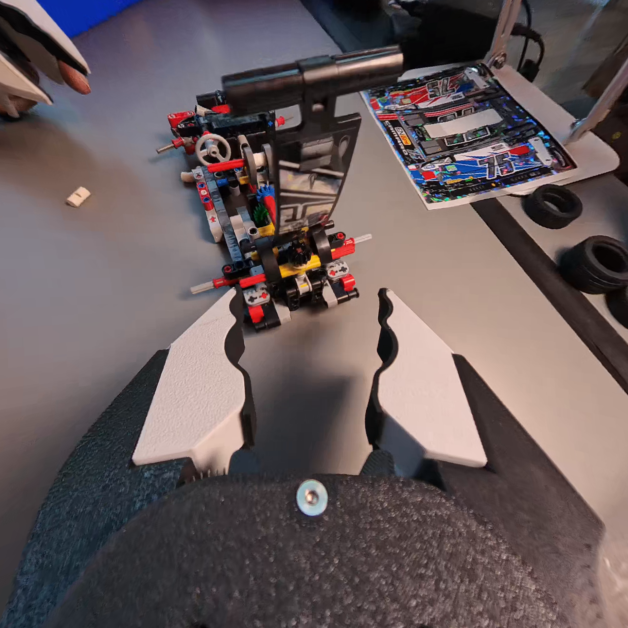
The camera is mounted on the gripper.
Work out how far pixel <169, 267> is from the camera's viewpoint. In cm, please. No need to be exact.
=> 20 centimetres
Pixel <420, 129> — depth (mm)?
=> 284 millimetres
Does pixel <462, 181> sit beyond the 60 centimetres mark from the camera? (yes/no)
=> no
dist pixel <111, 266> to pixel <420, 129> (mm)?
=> 325 millimetres
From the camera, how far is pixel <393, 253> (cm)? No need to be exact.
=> 22 centimetres
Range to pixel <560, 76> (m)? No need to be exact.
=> 1.74 metres
